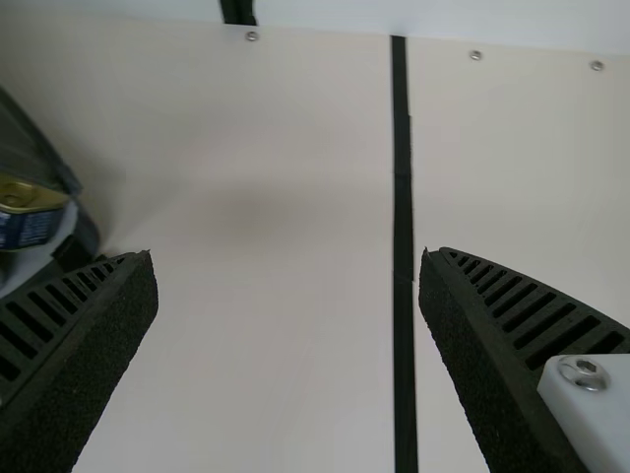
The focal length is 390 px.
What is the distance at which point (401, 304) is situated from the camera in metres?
0.33

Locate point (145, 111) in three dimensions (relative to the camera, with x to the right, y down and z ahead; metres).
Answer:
(-0.175, -0.127, 0.394)

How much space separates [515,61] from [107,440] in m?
0.54

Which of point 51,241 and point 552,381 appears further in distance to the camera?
point 51,241

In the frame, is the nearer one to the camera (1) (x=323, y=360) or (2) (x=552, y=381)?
(2) (x=552, y=381)

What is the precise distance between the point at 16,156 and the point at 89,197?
0.11m

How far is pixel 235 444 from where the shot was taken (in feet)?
0.93

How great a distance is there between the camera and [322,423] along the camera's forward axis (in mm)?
291

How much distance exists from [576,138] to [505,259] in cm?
17.0

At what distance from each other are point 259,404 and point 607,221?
36.1 cm

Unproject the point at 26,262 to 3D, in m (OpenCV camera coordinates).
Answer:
(-0.250, 0.023, 0.330)

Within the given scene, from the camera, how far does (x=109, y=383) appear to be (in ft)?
0.28

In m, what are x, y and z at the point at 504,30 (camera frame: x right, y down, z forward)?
(0.212, -0.231, 0.430)

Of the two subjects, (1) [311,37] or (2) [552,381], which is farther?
(1) [311,37]

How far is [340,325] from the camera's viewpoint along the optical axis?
319 millimetres

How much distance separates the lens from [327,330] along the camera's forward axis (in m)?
0.32

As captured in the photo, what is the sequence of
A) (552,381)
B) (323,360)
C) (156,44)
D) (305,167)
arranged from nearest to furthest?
(552,381) → (323,360) → (305,167) → (156,44)

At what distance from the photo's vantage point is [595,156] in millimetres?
394

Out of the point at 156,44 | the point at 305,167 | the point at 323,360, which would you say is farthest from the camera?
the point at 156,44

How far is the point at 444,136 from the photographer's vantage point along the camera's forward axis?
15.58 inches

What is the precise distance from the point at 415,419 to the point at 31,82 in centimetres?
49.5

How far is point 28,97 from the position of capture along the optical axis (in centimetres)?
39.6

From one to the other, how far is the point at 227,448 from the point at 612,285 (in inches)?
13.94
